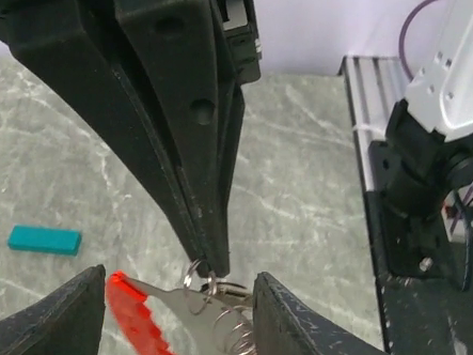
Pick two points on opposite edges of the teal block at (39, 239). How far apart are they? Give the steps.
True span ≈ 7.9 cm
Edge pixels: (9, 237), (79, 243)
Span in the image = √((79 - 9)² + (243 - 237)²) = 70 px
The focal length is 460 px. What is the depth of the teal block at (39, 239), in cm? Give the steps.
Depth = focal length × true span / span in the image = 460 × 7.9 / 70 = 51.9 cm
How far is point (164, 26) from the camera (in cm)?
11.6
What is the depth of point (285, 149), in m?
0.601
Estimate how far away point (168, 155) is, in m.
0.156
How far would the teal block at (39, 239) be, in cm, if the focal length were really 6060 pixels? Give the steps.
Depth = focal length × true span / span in the image = 6060 × 7.9 / 70 = 683.9 cm
